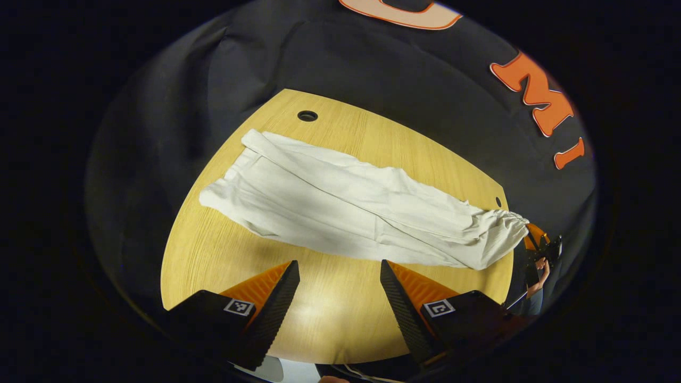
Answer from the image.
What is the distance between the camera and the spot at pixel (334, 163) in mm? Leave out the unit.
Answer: 354
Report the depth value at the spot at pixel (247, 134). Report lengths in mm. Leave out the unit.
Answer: 290
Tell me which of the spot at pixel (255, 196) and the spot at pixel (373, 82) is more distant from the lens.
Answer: spot at pixel (373, 82)
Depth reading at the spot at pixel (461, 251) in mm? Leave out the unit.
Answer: 322
